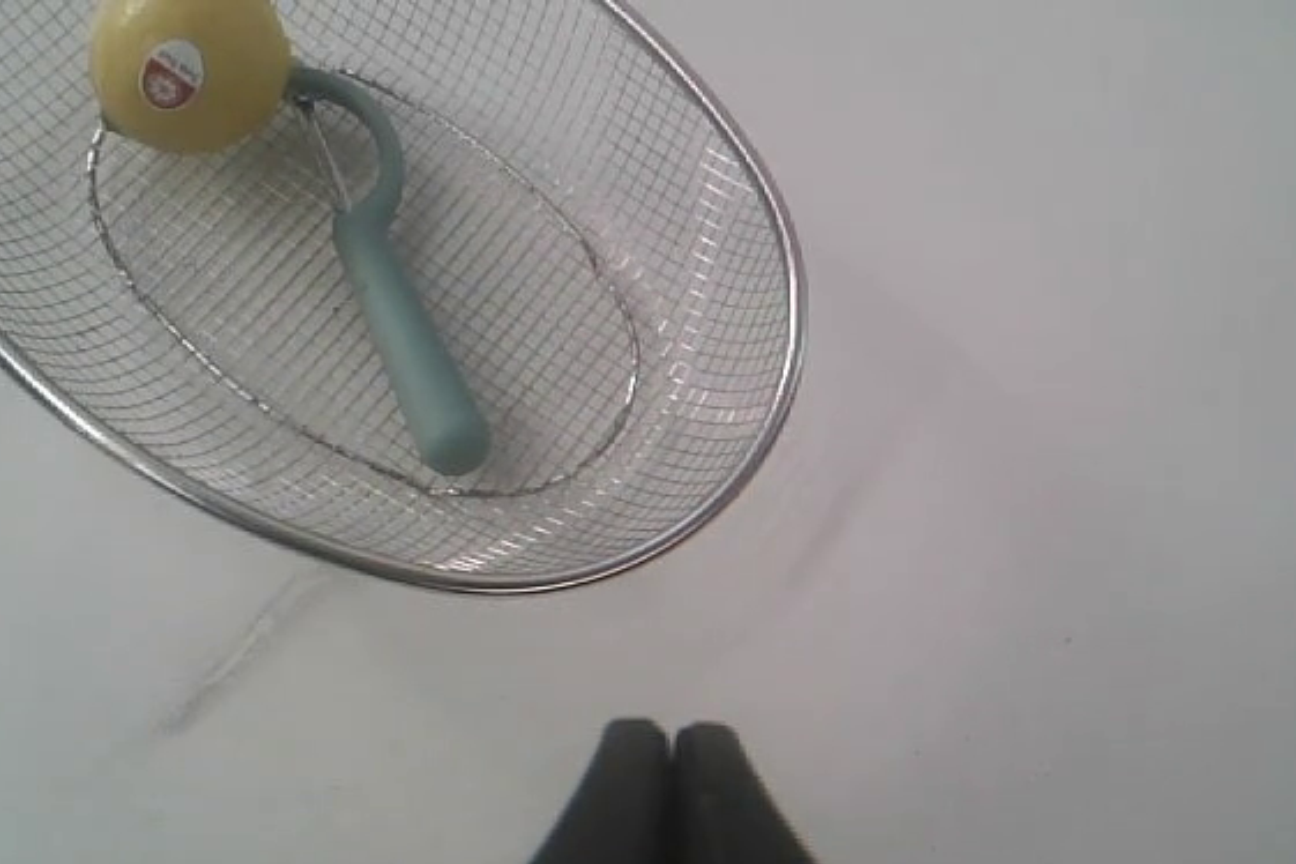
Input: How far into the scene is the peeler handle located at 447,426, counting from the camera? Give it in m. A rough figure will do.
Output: The estimated depth of the peeler handle located at 447,426 from the camera is 0.38 m.
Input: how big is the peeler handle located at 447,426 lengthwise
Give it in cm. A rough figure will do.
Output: The true length of the peeler handle located at 447,426, not its pixel size, is 10 cm.
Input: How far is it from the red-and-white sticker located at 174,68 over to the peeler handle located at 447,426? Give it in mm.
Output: In the real scene, the red-and-white sticker located at 174,68 and the peeler handle located at 447,426 are separated by 142 mm, point to point.
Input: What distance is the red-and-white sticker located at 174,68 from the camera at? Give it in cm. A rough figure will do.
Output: The camera sees the red-and-white sticker located at 174,68 at a depth of 37 cm.
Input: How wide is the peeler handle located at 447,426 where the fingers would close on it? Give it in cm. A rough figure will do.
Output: The real width of the peeler handle located at 447,426 is roughly 2 cm.
